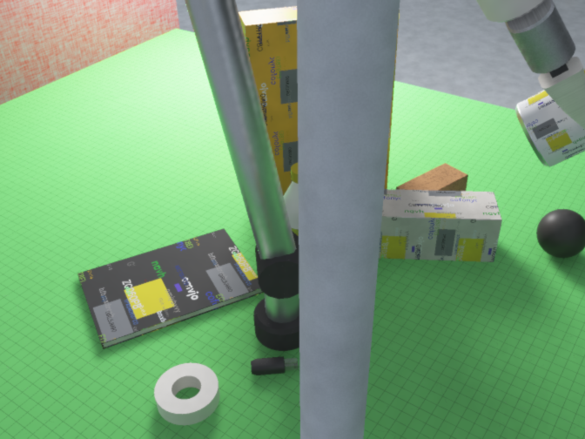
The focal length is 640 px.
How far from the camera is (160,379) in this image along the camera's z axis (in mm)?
699

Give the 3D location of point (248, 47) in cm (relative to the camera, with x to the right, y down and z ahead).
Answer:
(-5.6, -22.0, 81.7)

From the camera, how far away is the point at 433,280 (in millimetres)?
845

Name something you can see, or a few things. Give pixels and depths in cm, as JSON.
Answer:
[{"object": "plug", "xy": [272, 365], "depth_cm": 71.7}, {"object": "ball", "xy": [562, 233], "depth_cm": 83.2}]

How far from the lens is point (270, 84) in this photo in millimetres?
853

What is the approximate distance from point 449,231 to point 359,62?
63.5 cm

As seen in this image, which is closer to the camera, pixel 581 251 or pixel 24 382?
pixel 24 382

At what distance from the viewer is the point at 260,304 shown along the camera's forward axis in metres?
0.767

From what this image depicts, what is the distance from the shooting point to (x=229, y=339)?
30.31 inches

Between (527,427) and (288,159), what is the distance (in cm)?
47.5

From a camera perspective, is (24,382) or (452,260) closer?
(24,382)

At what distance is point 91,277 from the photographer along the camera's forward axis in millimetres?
855

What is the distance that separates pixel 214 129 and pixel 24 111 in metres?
0.403

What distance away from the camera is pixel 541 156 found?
63.6 cm

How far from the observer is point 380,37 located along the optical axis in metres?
0.240

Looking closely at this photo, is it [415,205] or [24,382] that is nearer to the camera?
[24,382]

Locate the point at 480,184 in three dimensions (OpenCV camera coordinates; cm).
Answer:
(30.3, -5.7, 102.7)

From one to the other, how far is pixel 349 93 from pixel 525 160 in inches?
35.99
